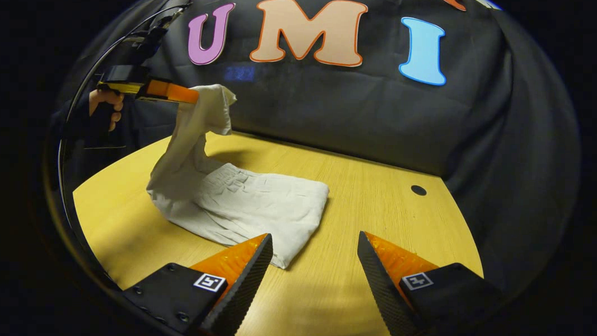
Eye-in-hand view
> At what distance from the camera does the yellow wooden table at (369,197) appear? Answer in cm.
42.4
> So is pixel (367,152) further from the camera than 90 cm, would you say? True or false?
false
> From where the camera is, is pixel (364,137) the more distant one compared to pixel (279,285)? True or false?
true
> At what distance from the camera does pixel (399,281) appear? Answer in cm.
6.6
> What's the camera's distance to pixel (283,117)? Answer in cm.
62.7
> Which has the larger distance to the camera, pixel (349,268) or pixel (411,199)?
pixel (411,199)
